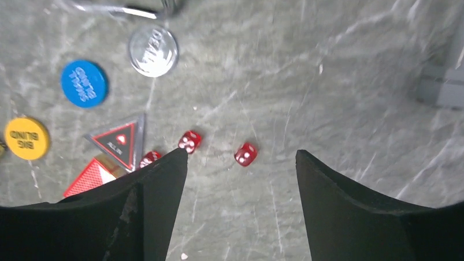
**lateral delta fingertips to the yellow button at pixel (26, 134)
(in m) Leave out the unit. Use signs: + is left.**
0.247

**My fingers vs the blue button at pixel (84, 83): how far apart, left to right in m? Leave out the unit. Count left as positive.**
0.168

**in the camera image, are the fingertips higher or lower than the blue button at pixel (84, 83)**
lower

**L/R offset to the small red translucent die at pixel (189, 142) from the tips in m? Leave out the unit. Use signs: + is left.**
0.054

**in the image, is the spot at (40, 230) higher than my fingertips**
no

